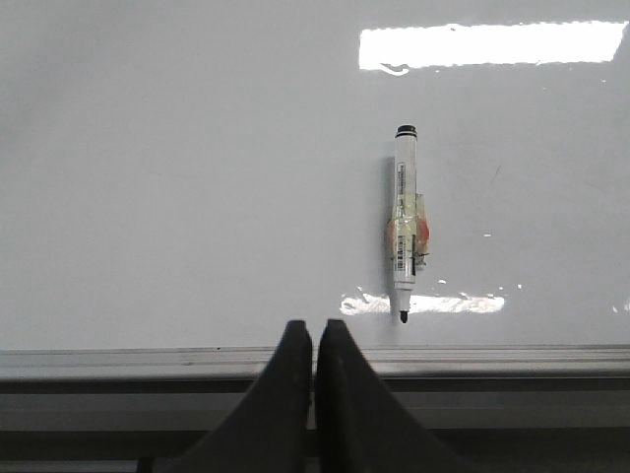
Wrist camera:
In this picture, how far from the camera is the spot at 381,351?
Options: 13.0 inches | 26.2 inches
13.0 inches
Estimate the distance from the camera to the spot at 599,236.
Options: 24.2 inches | 13.8 inches | 7.9 inches
13.8 inches
Which of the spot at 478,297 and the spot at 50,40 is at the greater distance from the camera?
Options: the spot at 478,297 | the spot at 50,40
the spot at 50,40
the spot at 232,257 further than 9 inches from cam
Options: Yes | No
Yes
How far would I have to move to get from the spot at 17,315 to the spot at 300,112 in a straight line?
Options: 9.6 inches | 4.8 inches
9.6 inches
distance from the spot at 50,40 to the spot at 478,297?
Options: 15.1 inches | 7.4 inches | 21.6 inches | 10.6 inches
15.1 inches
Compute the depth of the spot at 17,315 in camera coordinates.
Options: 13.0 inches | 19.9 inches | 30.5 inches | 46.6 inches
13.0 inches
So how far away from us is the spot at 300,112 in this picture?
Options: 45.6 inches | 8.4 inches | 26.0 inches | 14.8 inches
14.8 inches
